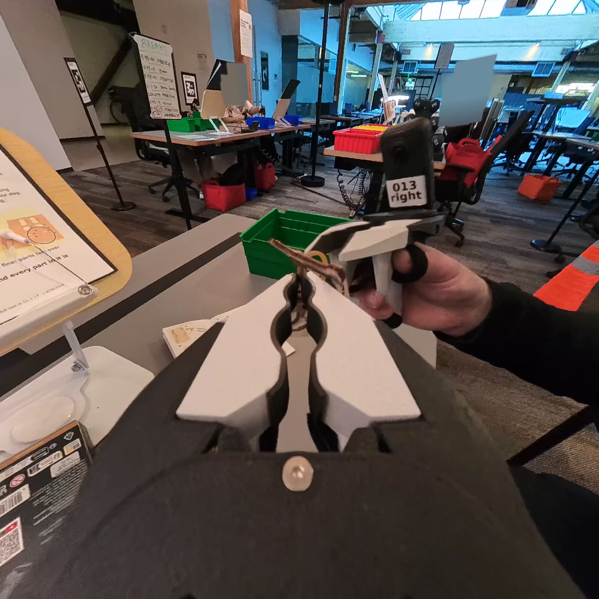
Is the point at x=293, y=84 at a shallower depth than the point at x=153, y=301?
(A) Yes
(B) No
B

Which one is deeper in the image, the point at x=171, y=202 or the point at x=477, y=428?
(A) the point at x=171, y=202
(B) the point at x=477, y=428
A

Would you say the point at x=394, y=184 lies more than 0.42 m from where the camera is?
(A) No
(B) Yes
A

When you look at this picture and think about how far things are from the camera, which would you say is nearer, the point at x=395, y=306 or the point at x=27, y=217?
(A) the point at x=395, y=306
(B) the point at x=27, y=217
A

